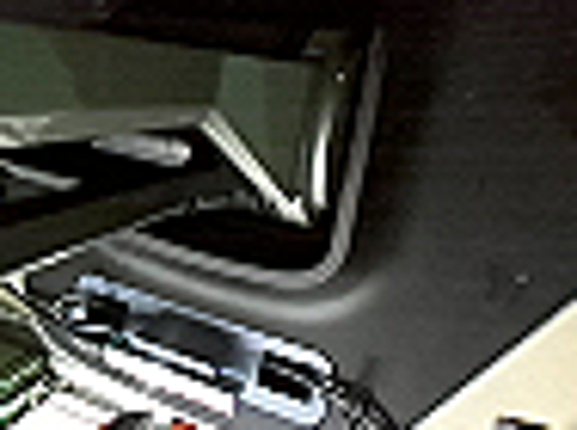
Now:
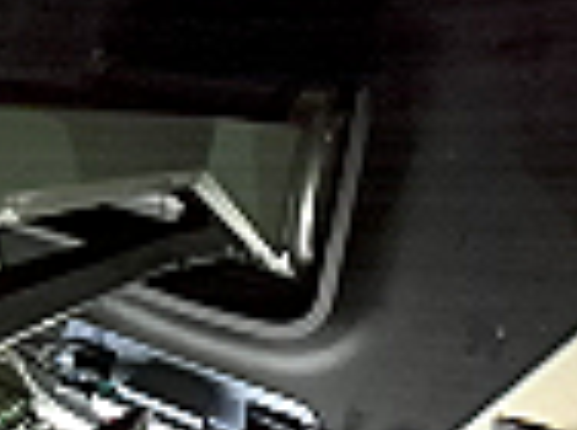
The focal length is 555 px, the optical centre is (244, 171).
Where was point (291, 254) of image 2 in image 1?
[304, 200]
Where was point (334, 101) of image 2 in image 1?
[347, 43]
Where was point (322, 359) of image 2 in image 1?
[333, 309]
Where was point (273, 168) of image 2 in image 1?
[285, 111]
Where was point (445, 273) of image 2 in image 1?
[463, 220]
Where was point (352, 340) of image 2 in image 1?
[366, 290]
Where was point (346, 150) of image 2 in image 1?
[361, 94]
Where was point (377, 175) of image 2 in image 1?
[393, 120]
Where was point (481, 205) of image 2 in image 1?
[502, 150]
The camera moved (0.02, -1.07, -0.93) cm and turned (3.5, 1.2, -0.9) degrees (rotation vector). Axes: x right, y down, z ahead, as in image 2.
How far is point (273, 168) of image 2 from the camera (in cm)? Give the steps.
Same point in image 1: (285, 111)
Lens distortion: small
With the camera's turn undone = (285, 111) rotated by (-3.5, -1.2, 0.9) degrees = (274, 146)
Shift in y = 146 − 168 = -22 px
Pixels from centre = 146 − 171 = -25 px
Depth = (focal length × move down − pixels from centre × move ahead) / shift = (555 × (-1.07) − (-25) × (-0.93)) / (-22) = (-593.85 − 23.25) / (-22) = -617.1 / (-22) = 28.1 cm
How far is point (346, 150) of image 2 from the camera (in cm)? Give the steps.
Same point in image 1: (361, 94)
Lens distortion: small
With the camera's turn undone = (361, 94) rotated by (-3.5, -1.2, 0.9) degrees = (349, 130)
Shift in y = 130 − 150 = -20 px
Pixels from centre = 130 − 171 = -41 px
Depth = (focal length × move down − pixels from centre × move ahead) / shift = (555 × (-1.07) − (-41) × (-0.93)) / (-20) = (-593.85 − 38.13) / (-20) = -631.98 / (-20) = 31.6 cm
